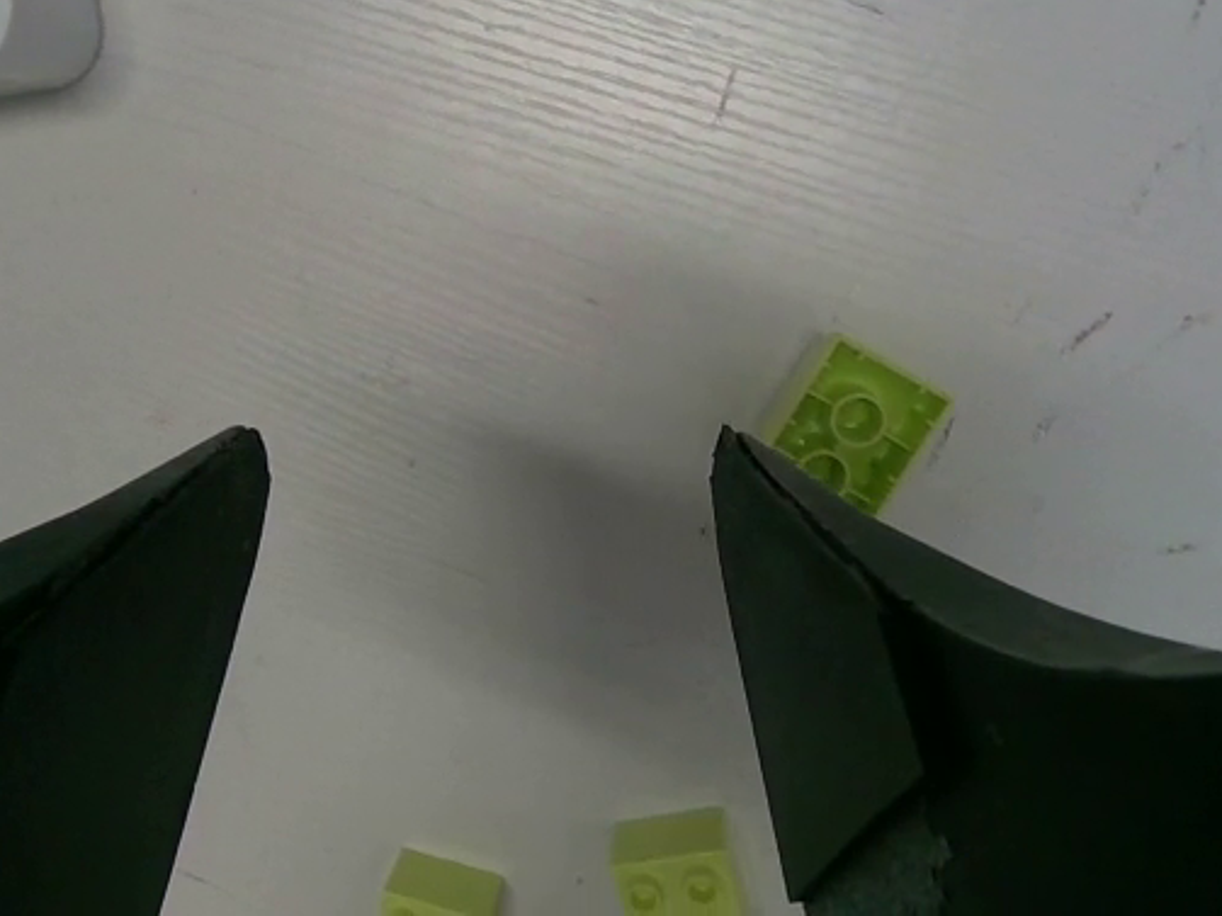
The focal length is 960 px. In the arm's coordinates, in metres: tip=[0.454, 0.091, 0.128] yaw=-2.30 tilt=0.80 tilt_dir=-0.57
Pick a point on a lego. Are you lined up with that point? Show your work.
Lego: at (669, 856)
Going straight down, the gripper lands at: (573, 370)
Error right in the picture ~ 0.028 m
Error up in the picture ~ -0.129 m
Picture right, in the arm's axes = (cos(yaw), sin(yaw)) = (cos(-2.30), sin(-2.30)) = (-0.666, -0.746)
Picture up, in the arm's axes = (-sin(yaw), cos(yaw)) = (0.746, -0.666)
Move = error right * picture right + error up * picture up = 0.028 * (-0.666, -0.746) + (-0.129) * (0.746, -0.666) = (-0.115, 0.065) m
New position = tip + move = (0.454, 0.091) + (-0.115, 0.065) = (0.339, 0.156) m
Length of the move = sqrt((-0.115)**2 + 0.065**2) = 0.132 m
Lined up (within 0.02 m)? 0.132 >= 0.02, so no
